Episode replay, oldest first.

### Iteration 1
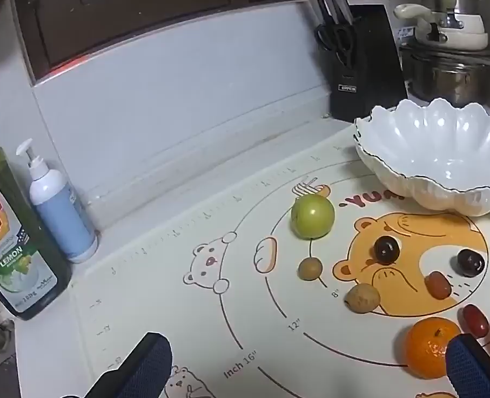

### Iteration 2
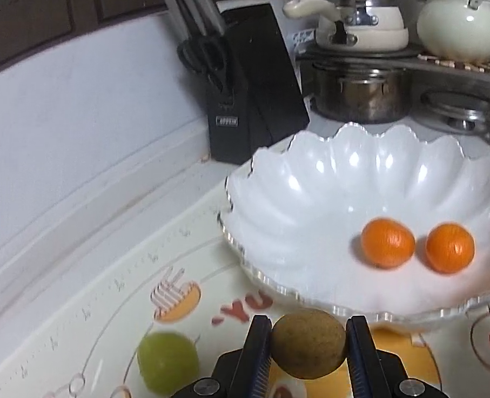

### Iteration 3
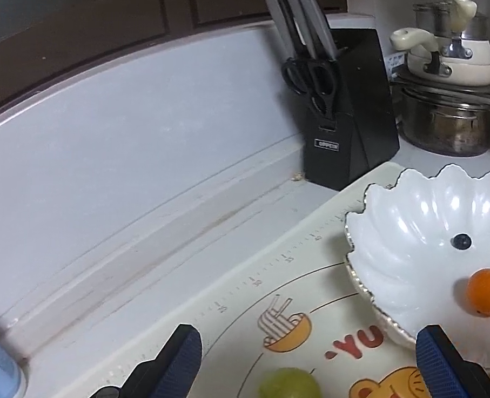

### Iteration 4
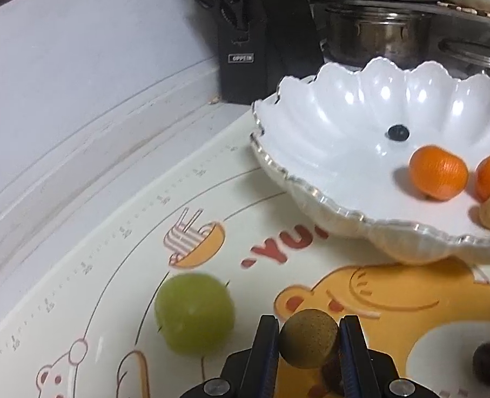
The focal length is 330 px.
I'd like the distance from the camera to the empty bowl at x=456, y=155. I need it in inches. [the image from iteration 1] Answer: 17.1 inches.
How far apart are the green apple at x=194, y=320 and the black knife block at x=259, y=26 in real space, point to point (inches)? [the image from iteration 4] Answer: 14.3 inches.
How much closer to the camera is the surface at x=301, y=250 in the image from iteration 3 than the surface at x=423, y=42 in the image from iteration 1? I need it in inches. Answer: 8.9 inches.
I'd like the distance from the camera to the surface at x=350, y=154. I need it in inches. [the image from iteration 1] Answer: 20.1 inches.
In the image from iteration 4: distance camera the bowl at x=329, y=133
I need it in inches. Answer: 12.6 inches.
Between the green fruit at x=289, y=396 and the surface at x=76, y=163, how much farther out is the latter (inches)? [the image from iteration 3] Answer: 5.6 inches.
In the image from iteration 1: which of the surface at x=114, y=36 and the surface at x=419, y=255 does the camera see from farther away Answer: The surface at x=114, y=36.
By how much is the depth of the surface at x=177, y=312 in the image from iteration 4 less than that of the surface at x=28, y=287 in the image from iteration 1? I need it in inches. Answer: 7.6 inches.
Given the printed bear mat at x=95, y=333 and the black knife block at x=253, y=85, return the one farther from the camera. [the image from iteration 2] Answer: The black knife block.
